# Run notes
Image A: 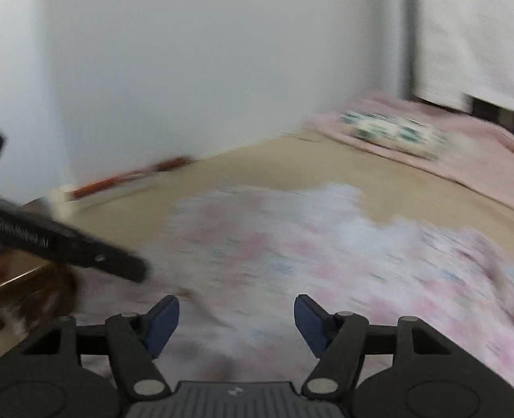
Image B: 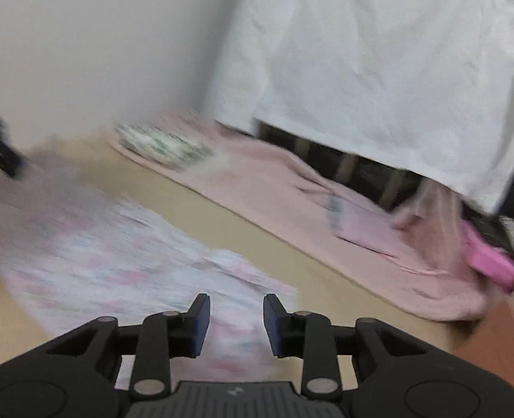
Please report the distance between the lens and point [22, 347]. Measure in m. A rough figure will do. Roughly 0.16 m from the viewpoint.
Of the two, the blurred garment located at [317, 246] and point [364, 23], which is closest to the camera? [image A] It looks like the blurred garment located at [317, 246] is nearer.
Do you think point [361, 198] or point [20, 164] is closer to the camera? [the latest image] Point [20, 164] is in front.
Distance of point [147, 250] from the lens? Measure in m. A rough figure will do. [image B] Close to 0.33 m.
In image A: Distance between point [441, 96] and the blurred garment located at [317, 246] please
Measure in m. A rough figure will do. About 0.57 m apart.
